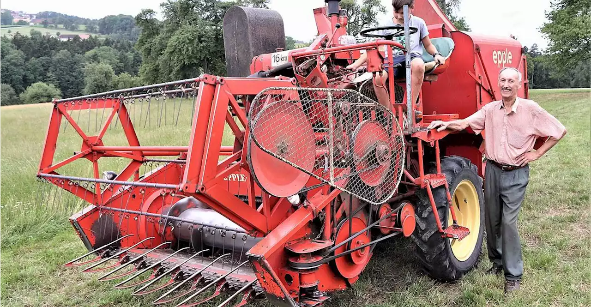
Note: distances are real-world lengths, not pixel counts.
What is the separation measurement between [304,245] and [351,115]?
34.0 inches

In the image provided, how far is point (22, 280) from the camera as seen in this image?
14.5 feet

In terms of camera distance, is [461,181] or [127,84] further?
[127,84]

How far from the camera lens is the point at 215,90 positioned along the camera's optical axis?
98.9 inches

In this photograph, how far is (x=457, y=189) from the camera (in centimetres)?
419

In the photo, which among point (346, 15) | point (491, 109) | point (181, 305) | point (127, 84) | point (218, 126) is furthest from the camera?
point (127, 84)

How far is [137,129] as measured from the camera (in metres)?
10.9

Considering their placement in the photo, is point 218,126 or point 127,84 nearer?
point 218,126

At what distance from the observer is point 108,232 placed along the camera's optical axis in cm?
388

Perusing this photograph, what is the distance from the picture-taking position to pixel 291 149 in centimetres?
260

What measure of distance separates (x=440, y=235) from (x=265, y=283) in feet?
5.50

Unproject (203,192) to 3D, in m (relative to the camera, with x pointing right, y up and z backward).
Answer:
(-0.48, -0.20, -2.42)

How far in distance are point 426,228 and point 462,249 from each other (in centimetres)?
76

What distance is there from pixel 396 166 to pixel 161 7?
120ft

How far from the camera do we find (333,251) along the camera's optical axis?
303 centimetres

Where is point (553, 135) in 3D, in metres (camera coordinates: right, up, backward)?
(1.97, 0.13, -3.50)

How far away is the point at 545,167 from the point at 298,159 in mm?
6926

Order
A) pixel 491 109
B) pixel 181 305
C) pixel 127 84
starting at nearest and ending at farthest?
pixel 181 305, pixel 491 109, pixel 127 84

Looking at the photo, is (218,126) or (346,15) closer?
(218,126)

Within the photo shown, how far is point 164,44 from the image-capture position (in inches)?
1319

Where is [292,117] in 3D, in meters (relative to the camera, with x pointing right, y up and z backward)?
(-0.01, 0.21, -2.65)

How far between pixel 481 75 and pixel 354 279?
2395 mm

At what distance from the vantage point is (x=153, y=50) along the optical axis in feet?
111
